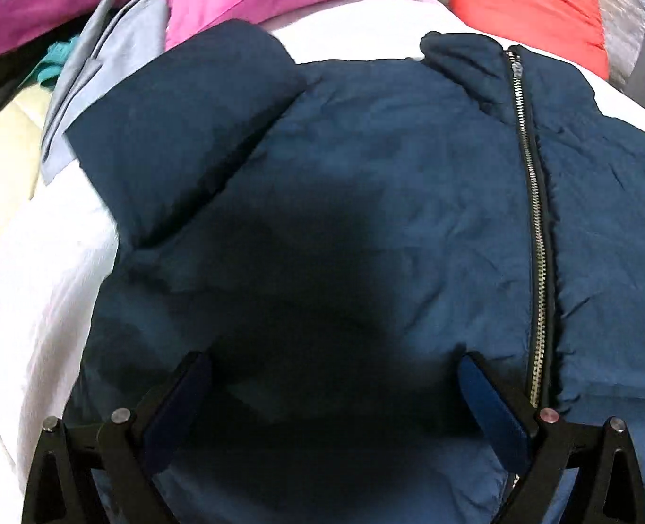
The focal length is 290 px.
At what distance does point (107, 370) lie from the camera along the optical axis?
0.112 m

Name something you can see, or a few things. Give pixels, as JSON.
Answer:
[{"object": "white bedspread", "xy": [34, 277]}]

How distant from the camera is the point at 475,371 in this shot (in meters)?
0.087

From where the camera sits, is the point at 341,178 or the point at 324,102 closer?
the point at 341,178

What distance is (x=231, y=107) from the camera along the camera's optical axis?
0.478 feet

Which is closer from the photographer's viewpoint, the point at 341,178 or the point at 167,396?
the point at 167,396

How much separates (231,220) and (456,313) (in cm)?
11.8

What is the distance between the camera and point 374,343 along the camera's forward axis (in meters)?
0.111

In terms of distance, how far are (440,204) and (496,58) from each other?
0.142 meters

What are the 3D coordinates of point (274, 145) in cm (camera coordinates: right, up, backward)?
(-3.0, 7.3, -17.1)

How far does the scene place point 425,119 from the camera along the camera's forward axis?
0.168 meters

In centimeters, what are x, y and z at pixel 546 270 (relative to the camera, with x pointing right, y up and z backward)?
(11.0, -0.3, -11.2)

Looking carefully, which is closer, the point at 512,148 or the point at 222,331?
the point at 222,331

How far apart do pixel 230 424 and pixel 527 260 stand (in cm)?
15.5

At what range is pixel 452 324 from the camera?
0.110 m

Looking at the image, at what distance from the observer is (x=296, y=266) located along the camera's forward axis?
12.8 centimetres

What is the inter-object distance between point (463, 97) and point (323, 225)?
155mm

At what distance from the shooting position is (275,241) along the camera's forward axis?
0.447 feet
